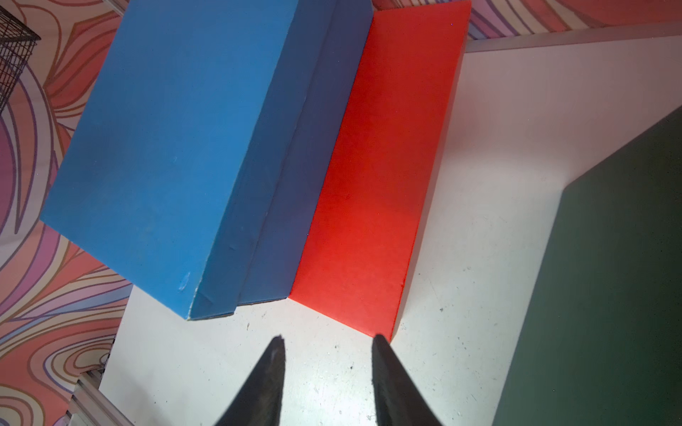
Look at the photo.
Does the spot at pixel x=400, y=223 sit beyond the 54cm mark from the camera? no
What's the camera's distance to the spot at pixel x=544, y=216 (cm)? about 28.6cm
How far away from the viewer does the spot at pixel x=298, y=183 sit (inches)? about 9.0in
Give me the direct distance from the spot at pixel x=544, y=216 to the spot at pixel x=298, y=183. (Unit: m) about 0.295m
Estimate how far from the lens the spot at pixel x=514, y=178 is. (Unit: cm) about 30.7cm
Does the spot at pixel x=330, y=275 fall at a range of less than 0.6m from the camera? yes
